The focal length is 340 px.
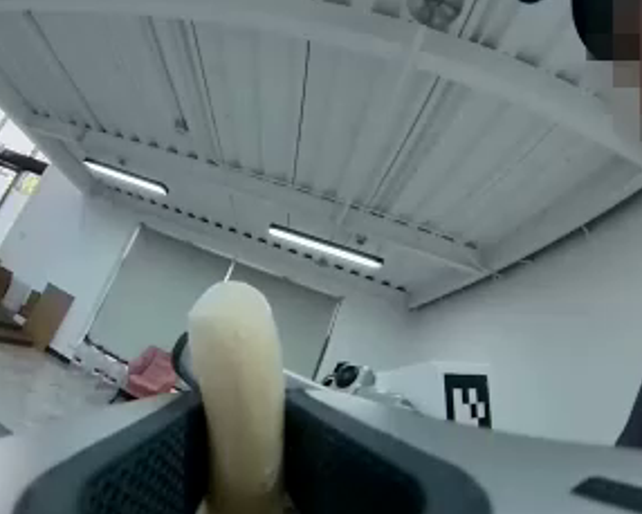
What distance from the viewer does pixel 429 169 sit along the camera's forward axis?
7.918 feet

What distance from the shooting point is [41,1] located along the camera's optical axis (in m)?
1.31

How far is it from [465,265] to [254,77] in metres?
2.50

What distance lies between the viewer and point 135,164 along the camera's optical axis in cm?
353.2

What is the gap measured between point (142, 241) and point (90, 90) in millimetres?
2814

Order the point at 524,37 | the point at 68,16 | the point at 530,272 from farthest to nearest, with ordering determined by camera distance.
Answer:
the point at 530,272 > the point at 68,16 > the point at 524,37

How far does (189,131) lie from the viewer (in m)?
2.73

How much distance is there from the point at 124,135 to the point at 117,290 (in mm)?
2588

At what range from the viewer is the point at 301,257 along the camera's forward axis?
16.585 ft

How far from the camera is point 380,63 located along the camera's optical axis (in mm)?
1695

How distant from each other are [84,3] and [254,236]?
12.228ft

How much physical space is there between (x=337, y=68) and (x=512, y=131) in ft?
3.52

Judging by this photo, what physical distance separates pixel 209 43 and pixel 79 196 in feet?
14.10

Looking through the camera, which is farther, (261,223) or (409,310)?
(409,310)

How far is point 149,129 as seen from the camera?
9.311 ft

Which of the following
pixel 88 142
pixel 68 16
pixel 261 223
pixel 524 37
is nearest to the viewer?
pixel 524 37

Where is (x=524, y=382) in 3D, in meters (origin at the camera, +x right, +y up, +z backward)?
(1.514, -0.917, -2.390)

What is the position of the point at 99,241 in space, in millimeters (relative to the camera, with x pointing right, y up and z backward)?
(-3384, 205, -4499)

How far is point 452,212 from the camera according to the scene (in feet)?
9.28

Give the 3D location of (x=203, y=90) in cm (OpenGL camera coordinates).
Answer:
(-81.9, 122.4, -219.3)

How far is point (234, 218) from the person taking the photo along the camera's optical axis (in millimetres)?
4447

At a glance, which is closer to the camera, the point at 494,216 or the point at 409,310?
the point at 494,216

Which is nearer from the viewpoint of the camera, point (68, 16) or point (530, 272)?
point (68, 16)
